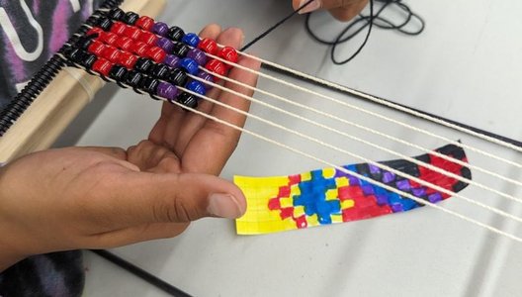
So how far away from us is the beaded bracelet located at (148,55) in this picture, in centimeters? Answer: Roughly 37 centimeters
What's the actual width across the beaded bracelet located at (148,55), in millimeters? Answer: Roughly 36 millimeters
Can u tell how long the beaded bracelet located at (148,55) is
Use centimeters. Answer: Roughly 8 centimeters
